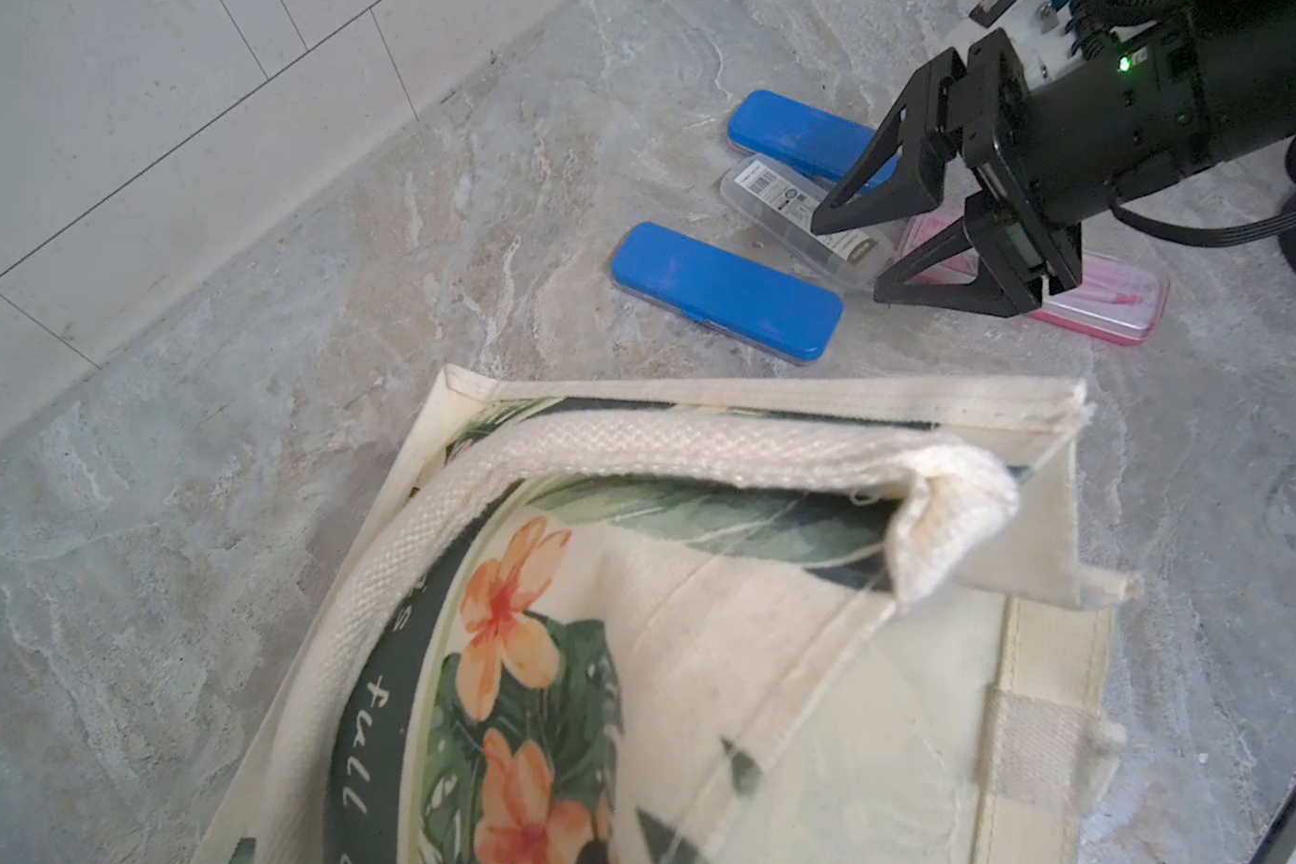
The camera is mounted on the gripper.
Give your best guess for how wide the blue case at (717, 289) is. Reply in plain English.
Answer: That'd be about 2.1 inches.
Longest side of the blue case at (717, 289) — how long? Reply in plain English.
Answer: around 6.3 inches
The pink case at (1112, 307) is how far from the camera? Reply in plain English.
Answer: Depth: 15.8 inches.
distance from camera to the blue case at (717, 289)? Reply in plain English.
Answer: Somewhere near 17.0 inches.
